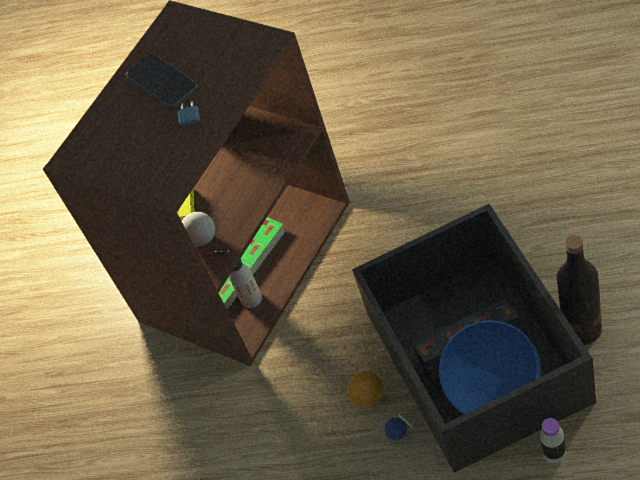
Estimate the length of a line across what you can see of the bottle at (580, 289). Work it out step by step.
Actual size ≈ 7.4 cm
Endpoints: (558, 292), (598, 287)
Size in the image = √((598 − 558)² + (292 − 287)²) = 40 px
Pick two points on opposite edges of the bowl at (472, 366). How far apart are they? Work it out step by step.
Actual size ≈ 18.2 cm
Endpoints: (441, 382), (528, 339)
Size in the image = √((528 − 441)² + (382 − 339)²) = 97 px
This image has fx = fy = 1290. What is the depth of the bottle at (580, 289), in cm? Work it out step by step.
Distance from the camera = focal length × actual size / size in the image = 1290 × 7.4 / 40 = 238.7 cm
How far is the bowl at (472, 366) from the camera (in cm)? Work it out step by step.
Distance from the camera = focal length × actual size / size in the image = 1290 × 18.2 / 97 = 242.0 cm
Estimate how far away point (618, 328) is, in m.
2.50
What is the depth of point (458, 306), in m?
2.61
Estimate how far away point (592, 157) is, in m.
2.75
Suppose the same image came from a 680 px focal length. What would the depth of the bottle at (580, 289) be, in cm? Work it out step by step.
Distance from the camera = focal length × actual size / size in the image = 680 × 7.4 / 40 = 125.8 cm
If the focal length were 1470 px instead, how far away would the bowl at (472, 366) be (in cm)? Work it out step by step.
Distance from the camera = focal length × actual size / size in the image = 1470 × 18.2 / 97 = 275.8 cm
